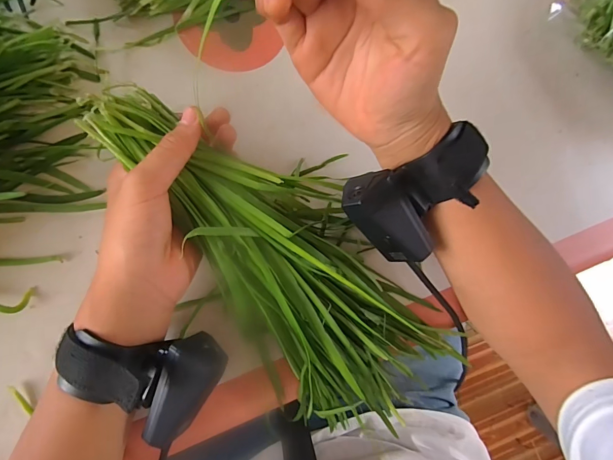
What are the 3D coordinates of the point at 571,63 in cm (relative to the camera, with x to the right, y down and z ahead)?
(23.3, -14.7, 35.5)

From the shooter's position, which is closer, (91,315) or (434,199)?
(91,315)

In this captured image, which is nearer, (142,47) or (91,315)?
(91,315)

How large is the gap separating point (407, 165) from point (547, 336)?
0.14 m

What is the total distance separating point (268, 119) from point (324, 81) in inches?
3.59

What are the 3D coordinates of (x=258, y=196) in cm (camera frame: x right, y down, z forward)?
(-3.4, -2.2, 23.9)

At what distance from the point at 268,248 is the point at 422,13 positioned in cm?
14.4

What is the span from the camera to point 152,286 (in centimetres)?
19.9

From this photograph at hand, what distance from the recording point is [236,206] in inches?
8.79

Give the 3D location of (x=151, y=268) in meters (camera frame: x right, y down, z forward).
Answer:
(-0.091, 0.023, 0.196)

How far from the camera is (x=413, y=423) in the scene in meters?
0.39

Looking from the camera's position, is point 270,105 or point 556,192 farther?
point 556,192

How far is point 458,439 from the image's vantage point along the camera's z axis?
15.41 inches

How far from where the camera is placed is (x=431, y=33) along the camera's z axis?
6.85 inches

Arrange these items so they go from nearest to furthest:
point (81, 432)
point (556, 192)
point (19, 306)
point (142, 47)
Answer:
point (81, 432)
point (19, 306)
point (142, 47)
point (556, 192)

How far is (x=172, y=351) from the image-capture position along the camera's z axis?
192 millimetres

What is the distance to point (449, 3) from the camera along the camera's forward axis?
35.7 centimetres

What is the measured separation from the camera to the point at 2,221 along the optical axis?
0.763 feet

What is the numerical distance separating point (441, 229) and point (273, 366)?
153 millimetres

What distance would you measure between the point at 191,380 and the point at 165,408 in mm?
25

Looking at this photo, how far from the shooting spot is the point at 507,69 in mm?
353

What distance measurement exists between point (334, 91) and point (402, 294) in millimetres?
164

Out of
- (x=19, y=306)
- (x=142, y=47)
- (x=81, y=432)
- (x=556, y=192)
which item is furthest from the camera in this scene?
(x=556, y=192)
